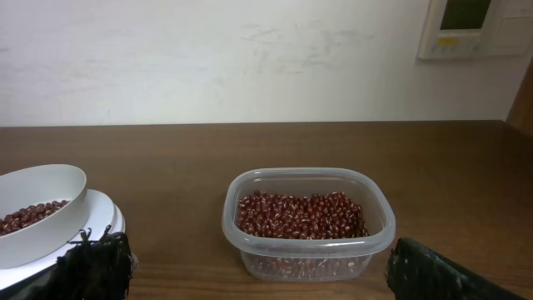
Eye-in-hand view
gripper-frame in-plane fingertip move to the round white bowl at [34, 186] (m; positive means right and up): -0.269, -0.097
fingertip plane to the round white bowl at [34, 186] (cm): 19.2
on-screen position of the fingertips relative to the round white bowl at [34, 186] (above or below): below
